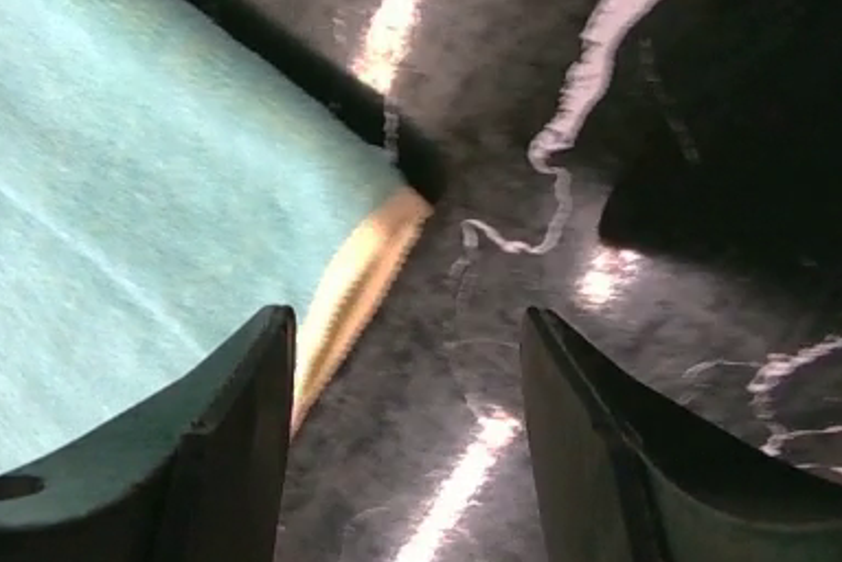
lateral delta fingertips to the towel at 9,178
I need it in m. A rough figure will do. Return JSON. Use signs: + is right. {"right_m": -0.11}
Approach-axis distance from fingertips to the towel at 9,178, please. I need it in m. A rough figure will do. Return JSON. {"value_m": 0.08}
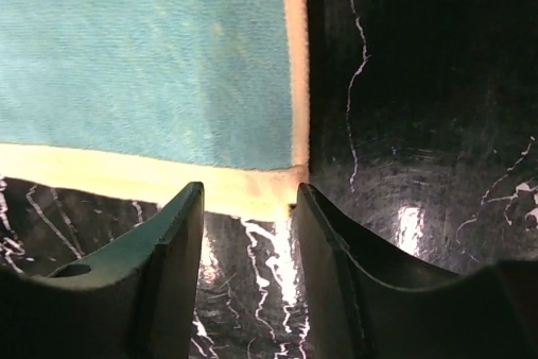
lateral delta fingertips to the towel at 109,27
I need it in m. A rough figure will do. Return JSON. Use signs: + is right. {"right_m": -0.05}
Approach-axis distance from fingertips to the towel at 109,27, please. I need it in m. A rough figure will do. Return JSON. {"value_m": 0.05}
